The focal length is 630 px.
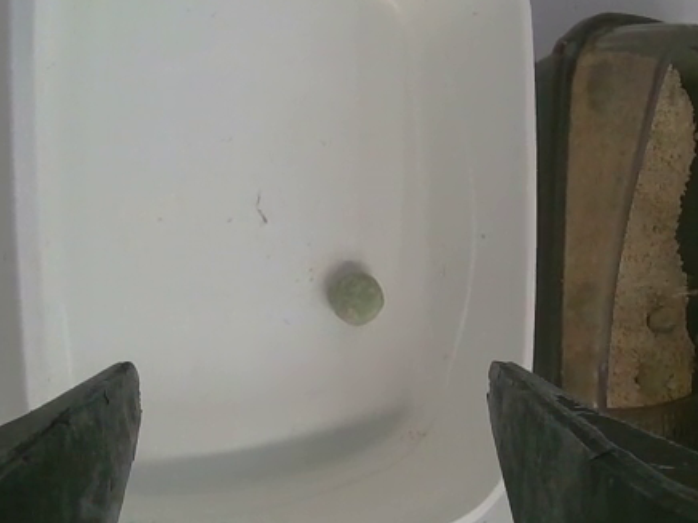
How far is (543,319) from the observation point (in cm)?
42.4

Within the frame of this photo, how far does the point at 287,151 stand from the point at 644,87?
224 millimetres

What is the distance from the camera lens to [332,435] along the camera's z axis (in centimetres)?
38.7

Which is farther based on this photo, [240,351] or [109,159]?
[240,351]

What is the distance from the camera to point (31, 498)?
0.293ft

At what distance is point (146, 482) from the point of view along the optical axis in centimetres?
31.9

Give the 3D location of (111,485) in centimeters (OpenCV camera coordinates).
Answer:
(-4.9, 4.6, 12.3)

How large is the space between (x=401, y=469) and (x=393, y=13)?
29.2cm

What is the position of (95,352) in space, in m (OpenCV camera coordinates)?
(-0.128, 0.046, 0.307)

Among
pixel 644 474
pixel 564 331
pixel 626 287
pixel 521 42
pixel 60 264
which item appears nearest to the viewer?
pixel 644 474

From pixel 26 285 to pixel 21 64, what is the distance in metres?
0.079

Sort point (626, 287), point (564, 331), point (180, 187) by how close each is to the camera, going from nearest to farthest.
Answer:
1. point (180, 187)
2. point (564, 331)
3. point (626, 287)

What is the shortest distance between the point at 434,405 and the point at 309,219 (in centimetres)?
15.0

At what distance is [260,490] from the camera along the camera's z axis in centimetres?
35.3

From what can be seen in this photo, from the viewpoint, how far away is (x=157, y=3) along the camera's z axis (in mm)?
325

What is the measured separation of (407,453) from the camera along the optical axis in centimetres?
40.4

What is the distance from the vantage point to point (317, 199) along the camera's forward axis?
38.0cm

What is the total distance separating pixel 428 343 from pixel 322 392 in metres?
0.082

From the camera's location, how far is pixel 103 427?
0.393 ft

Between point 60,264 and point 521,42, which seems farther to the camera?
point 521,42

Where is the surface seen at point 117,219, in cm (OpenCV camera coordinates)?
(-11.8, -2.1, 31.4)

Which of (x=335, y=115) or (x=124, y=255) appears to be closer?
(x=124, y=255)

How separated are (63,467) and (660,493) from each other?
0.294 ft
